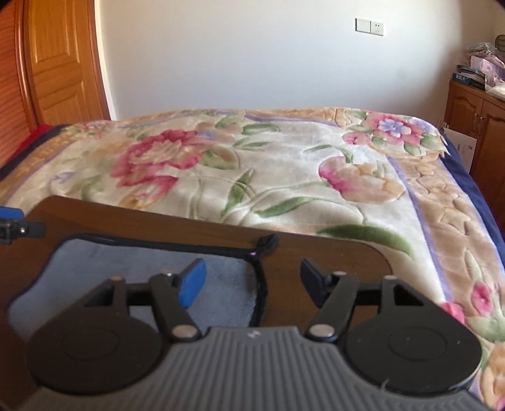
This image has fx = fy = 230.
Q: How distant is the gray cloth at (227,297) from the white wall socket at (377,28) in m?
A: ~1.450 m
